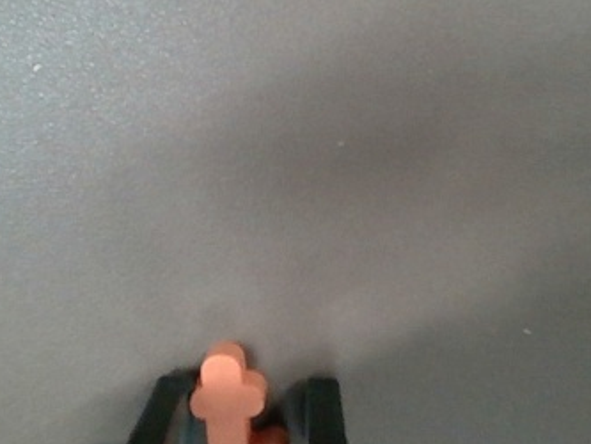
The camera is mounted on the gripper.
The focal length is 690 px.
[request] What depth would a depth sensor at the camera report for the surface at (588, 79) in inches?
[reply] About 5.8 inches.
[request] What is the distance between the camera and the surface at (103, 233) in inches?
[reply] About 6.2 inches.
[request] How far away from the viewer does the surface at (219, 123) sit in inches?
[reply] About 6.0 inches.
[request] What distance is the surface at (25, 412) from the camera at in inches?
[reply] About 6.6 inches.
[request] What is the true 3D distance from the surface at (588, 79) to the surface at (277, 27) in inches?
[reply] About 2.7 inches.
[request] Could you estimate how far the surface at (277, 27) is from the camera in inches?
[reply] About 5.8 inches.
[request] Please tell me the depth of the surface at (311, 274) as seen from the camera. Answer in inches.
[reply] About 6.2 inches.
